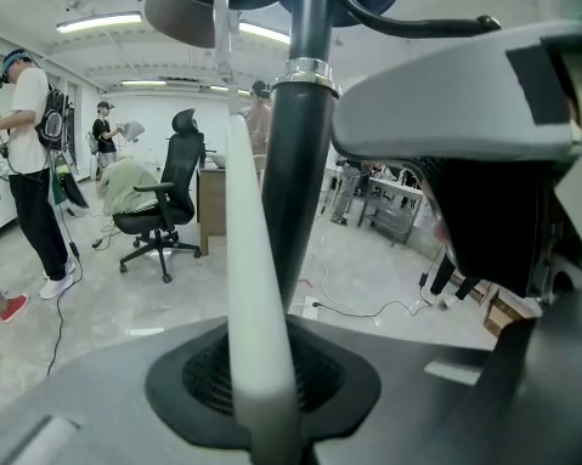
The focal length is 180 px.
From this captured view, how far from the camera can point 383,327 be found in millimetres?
1165

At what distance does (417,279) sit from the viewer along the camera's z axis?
1.802m

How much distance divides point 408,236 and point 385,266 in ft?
3.359

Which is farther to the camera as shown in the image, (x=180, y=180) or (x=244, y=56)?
(x=244, y=56)

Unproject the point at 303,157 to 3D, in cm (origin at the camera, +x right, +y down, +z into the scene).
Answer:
(1.0, -5.4, 12.7)

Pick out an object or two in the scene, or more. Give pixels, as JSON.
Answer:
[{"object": "white clothes hanger", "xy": [254, 317]}]

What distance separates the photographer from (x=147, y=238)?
1.258 meters

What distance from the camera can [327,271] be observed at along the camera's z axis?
1663mm

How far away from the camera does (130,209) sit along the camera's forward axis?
3.196 ft

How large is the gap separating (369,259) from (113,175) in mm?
2507

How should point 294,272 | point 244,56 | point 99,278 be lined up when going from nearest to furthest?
point 294,272
point 99,278
point 244,56

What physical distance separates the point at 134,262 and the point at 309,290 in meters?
1.445

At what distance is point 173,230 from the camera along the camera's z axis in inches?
42.63

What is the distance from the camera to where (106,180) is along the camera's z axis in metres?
0.890

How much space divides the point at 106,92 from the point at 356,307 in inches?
286.74

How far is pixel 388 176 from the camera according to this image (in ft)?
10.925

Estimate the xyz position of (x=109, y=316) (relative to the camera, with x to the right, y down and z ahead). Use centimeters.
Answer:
(-103.6, 52.0, 70.9)

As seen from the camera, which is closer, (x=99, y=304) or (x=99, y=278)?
(x=99, y=304)
